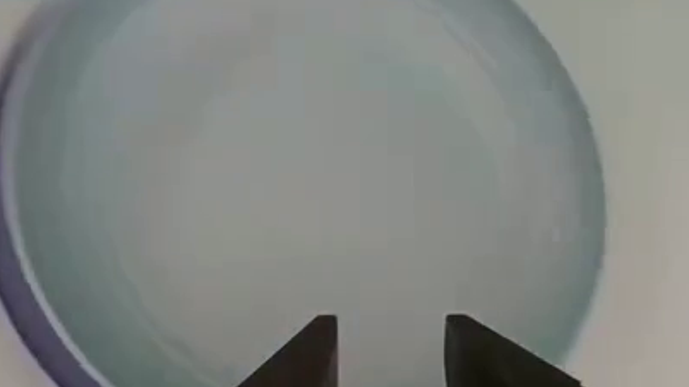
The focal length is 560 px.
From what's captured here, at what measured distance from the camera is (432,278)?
0.877ft

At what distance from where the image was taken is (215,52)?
275 millimetres

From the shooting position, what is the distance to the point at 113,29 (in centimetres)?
26.2

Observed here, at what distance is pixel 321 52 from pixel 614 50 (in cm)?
19.4

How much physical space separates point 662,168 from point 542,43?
10.5 centimetres

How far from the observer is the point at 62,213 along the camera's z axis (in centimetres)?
23.1

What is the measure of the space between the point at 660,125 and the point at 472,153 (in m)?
0.141

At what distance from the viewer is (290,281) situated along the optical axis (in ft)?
0.815

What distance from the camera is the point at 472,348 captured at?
0.284 feet

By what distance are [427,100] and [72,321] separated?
0.199m

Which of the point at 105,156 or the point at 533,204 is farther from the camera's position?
the point at 533,204

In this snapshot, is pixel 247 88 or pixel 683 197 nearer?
pixel 247 88

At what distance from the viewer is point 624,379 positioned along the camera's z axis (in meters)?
0.284

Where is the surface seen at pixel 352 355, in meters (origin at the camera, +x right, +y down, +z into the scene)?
(0.003, 0.073, 0.244)

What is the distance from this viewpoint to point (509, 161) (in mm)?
300

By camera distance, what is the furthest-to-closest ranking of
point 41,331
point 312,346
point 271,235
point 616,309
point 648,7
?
1. point 648,7
2. point 616,309
3. point 271,235
4. point 41,331
5. point 312,346

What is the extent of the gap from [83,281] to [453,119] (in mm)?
196

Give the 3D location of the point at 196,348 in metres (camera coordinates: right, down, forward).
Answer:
(-0.062, 0.065, 0.227)

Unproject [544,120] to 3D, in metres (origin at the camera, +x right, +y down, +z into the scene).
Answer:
(0.112, -0.040, 0.318)

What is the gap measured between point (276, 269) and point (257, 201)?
0.110 ft

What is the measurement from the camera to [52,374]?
0.689ft

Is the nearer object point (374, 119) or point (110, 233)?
point (110, 233)

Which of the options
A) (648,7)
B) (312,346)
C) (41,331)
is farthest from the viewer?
(648,7)
